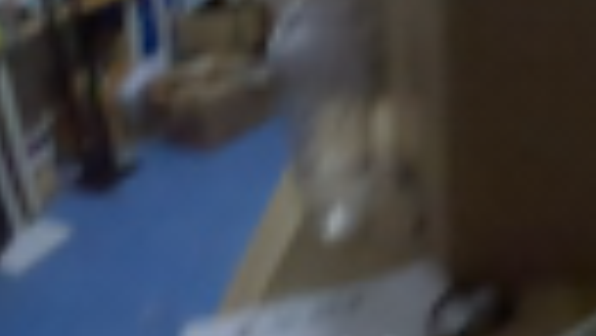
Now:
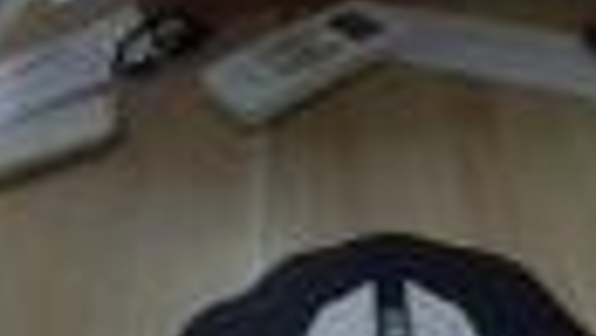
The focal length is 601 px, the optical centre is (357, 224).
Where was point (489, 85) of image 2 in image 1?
out of view
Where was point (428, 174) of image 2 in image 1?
out of view
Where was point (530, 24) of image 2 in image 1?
out of view
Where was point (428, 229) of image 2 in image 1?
out of view
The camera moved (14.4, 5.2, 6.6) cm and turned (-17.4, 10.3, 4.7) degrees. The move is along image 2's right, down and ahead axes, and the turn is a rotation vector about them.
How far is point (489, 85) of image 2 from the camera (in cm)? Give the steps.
In image 1: out of view, so can't triangulate
Depth by eye: about 36.7 cm
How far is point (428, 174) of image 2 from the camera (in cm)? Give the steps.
In image 1: out of view, so can't triangulate
Depth by eye: about 31.3 cm
